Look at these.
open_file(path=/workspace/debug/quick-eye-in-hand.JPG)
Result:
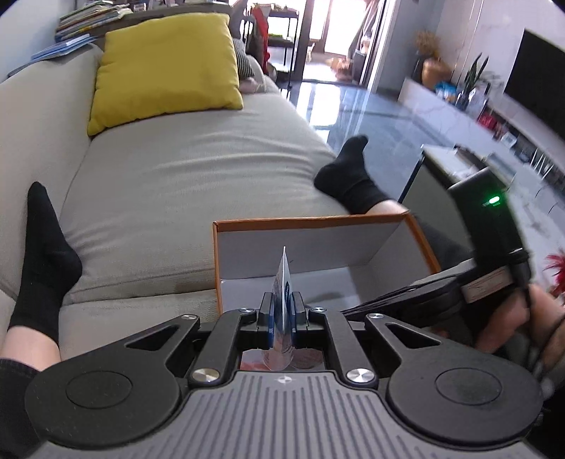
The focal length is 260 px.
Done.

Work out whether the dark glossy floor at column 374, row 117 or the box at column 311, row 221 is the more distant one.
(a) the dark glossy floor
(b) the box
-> a
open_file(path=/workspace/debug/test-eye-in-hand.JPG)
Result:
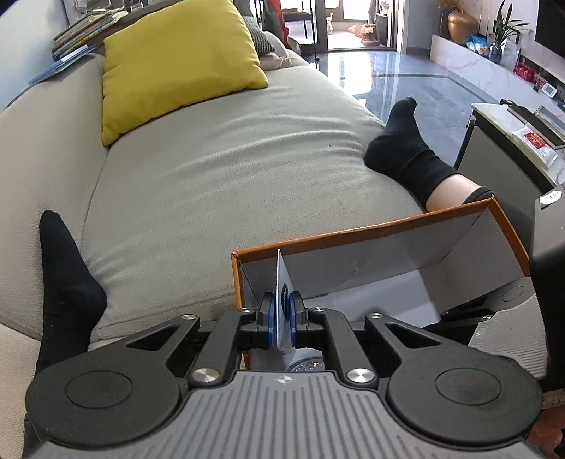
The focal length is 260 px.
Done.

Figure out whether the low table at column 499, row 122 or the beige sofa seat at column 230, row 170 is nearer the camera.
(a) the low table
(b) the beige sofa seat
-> b
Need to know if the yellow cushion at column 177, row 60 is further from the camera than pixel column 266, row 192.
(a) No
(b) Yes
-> b
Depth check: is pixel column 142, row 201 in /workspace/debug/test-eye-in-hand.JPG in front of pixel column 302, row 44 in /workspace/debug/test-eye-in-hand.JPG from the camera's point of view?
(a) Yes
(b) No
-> a
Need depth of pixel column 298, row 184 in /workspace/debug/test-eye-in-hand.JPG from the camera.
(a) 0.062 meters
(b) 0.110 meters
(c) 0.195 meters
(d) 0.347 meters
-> d
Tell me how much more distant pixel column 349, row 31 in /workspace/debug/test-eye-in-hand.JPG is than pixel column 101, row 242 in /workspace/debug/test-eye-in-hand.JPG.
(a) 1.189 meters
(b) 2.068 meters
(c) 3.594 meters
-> b
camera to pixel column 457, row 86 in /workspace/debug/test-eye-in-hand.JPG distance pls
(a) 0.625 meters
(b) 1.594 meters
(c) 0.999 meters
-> b
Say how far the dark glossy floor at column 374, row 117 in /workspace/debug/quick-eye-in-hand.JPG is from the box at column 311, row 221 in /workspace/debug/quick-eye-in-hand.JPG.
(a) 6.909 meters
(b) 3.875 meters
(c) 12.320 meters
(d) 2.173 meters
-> d
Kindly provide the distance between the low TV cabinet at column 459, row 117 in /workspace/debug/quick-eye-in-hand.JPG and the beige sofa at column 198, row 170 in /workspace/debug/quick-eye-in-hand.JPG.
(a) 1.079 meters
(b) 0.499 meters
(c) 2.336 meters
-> c
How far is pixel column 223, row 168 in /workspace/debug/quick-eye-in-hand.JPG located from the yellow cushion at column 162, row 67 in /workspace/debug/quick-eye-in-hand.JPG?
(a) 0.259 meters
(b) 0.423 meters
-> b
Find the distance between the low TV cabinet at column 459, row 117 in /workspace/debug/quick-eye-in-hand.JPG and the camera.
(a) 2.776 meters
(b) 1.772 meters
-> b
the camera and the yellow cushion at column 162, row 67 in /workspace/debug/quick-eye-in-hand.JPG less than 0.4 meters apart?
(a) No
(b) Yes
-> a
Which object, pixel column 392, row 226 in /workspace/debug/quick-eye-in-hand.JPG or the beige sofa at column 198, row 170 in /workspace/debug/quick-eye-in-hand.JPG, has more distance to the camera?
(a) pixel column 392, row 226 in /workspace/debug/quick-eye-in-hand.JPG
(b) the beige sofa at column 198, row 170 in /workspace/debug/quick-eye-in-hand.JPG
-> b
